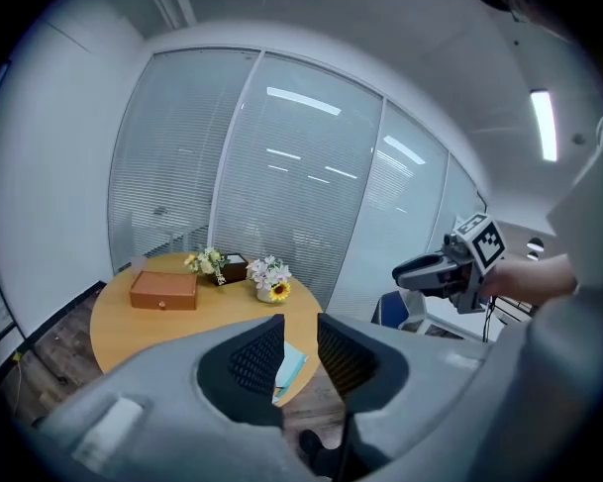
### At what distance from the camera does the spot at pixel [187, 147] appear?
About 33.0 in.

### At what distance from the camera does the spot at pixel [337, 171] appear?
About 43.3 in.

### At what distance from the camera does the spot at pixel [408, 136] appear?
About 44.4 in.

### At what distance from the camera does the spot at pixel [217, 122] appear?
About 32.8 in.

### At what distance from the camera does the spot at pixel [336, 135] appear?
About 40.1 in.

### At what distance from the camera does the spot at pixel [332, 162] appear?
About 42.3 in.

